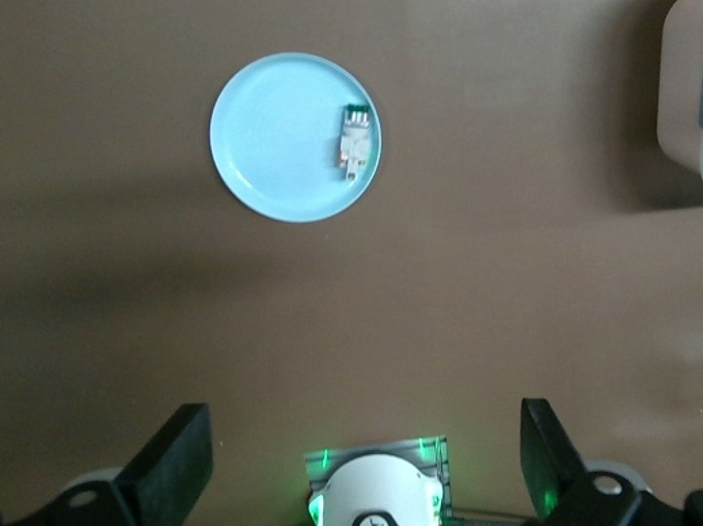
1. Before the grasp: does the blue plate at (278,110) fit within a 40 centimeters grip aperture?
Yes
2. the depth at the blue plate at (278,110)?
57.6 centimeters
